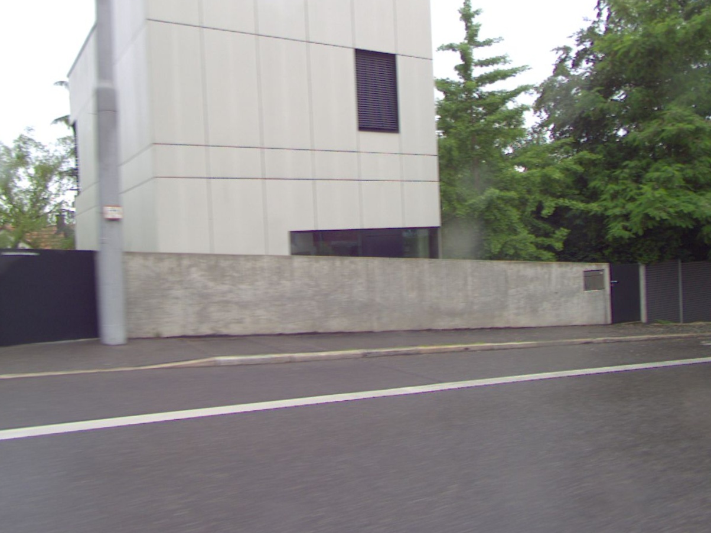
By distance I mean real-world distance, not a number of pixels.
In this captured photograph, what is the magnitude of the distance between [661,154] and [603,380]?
43.1ft

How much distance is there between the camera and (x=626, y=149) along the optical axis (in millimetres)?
17597

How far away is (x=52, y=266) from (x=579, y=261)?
12136 mm

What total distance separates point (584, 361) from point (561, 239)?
9445mm

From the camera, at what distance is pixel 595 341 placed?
1207 cm

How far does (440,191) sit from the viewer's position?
1716 cm

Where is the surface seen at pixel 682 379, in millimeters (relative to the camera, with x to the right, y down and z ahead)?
(4268, 1436, 8363)

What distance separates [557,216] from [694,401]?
12.0m

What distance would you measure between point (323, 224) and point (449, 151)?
5279 millimetres

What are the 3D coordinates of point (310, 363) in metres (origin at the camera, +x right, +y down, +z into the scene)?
(-0.65, 1.31, 8.14)

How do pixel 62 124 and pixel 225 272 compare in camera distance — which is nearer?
pixel 225 272

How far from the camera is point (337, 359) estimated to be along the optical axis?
849cm

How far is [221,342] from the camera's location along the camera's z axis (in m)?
8.77

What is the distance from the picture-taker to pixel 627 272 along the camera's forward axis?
16.1 metres

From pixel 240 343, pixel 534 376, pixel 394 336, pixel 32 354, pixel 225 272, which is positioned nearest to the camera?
pixel 32 354

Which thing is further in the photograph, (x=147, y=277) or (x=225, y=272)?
(x=225, y=272)

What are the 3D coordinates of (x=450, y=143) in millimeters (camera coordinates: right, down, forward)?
(2432, -3114, 15786)

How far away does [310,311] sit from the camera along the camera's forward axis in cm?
1064

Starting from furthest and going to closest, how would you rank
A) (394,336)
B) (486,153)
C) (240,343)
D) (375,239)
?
(486,153)
(375,239)
(394,336)
(240,343)

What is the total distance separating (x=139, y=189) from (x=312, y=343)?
196 inches

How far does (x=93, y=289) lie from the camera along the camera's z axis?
329 inches

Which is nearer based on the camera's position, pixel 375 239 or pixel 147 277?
pixel 147 277

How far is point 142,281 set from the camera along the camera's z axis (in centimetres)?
881
